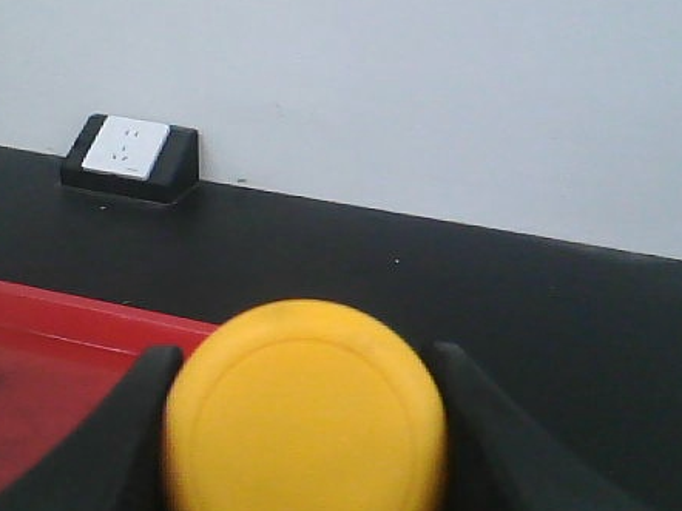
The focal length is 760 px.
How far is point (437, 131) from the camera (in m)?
0.879
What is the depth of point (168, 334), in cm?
61.5
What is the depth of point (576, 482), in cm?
8.3
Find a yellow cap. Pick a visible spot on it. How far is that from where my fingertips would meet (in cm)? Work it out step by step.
Where the fingertips would meet: at (299, 402), depth: about 12.0 cm
Yellow cap: at (306, 425), depth: about 9.3 cm
Forward = object depth - fingertip depth = 9.3 - 12.0 = -2.7 cm
Right of the fingertips: about 0.1 cm
Down from the fingertips: about -0.4 cm
Total distance = sqrt(forward^2 + right^2 + down^2) = sqrt((-2.7)^2 + 0.1^2 + (-0.4)^2) = 2.7 cm
